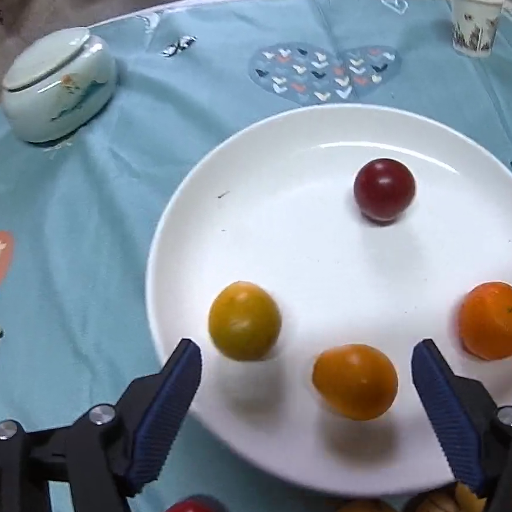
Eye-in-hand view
Operator: With fake shallow focus locked on the nearest part of the scene, which of the red fruit at (385,185) or the paper cup at (475,10) would look crisper?
Robot: the red fruit
Operator: Suppose the paper cup at (475,10) and the red fruit at (385,185) swapped spots. In the image, which side of the red fruit at (385,185) would the paper cup at (475,10) then be on: right or left?
Robot: left
